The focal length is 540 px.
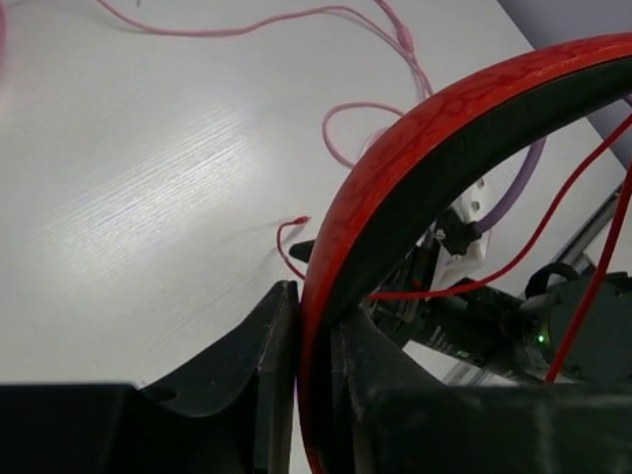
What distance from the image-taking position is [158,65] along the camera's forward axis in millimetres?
544

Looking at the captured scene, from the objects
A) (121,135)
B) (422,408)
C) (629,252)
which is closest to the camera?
(422,408)

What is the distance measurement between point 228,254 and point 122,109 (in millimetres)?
172

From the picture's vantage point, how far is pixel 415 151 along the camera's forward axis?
108 millimetres

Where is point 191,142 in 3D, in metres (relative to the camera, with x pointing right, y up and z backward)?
(-0.122, 0.093, -0.534)

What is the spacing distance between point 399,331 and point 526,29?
2.005 feet

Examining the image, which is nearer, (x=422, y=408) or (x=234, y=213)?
(x=422, y=408)

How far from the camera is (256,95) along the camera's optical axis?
1.881 ft

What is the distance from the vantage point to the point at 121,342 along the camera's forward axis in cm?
46.4

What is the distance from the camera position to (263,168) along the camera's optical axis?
21.81 inches

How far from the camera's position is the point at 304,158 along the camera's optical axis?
573 mm

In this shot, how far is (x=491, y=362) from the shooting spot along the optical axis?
0.357 m

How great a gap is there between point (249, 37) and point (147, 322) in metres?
0.323

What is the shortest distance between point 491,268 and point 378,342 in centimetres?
55.5

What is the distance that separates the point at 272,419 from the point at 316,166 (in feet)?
1.658

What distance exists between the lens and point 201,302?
49.6 centimetres

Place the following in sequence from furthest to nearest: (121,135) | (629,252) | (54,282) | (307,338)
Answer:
(629,252) → (121,135) → (54,282) → (307,338)

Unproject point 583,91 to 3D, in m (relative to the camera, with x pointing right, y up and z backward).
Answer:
(0.054, 0.029, -0.106)

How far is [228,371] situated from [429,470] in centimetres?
5.3

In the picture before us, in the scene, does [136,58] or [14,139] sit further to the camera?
[136,58]

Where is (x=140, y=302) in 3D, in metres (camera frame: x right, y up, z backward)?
(-0.154, -0.058, -0.478)

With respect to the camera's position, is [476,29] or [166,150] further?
[476,29]

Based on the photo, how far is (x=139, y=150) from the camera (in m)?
0.514
